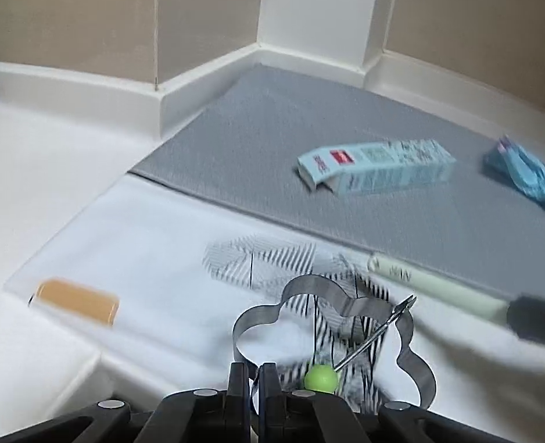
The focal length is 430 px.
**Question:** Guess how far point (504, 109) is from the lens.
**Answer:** 0.592 metres.

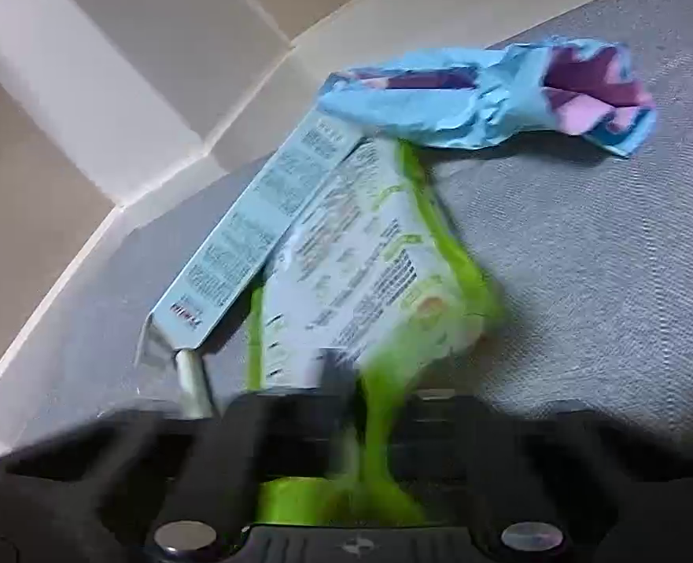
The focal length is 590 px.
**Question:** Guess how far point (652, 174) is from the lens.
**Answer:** 0.158 metres.

